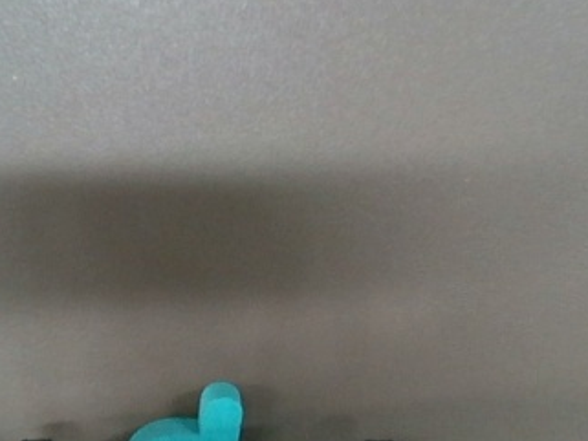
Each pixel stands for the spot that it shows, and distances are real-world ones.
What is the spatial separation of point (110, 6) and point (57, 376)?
8.3cm

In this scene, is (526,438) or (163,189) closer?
(163,189)

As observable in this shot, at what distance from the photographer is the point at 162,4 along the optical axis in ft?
0.491

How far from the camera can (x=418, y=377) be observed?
17.7 cm

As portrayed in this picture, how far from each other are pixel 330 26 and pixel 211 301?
2.67 inches

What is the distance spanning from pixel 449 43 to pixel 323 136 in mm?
37

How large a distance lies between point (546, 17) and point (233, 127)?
78mm

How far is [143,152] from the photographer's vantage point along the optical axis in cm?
15.4

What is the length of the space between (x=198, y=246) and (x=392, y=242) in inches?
1.81

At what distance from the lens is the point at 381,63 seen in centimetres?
16.2

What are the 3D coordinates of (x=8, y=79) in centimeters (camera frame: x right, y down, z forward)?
(-6.0, -3.0, 14.5)

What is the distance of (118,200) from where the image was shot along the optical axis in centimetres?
15.5

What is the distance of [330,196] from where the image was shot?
0.165 meters

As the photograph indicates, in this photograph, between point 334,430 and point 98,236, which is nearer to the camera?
point 98,236

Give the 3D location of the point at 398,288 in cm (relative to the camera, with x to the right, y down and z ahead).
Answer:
(2.5, 1.6, 17.2)

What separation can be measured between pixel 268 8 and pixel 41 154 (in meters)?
0.059

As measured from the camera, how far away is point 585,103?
0.572 ft

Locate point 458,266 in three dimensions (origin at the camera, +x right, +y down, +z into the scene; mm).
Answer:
(40, 11, 175)

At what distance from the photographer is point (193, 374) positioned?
0.165 m

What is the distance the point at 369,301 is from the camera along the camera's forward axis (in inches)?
6.74
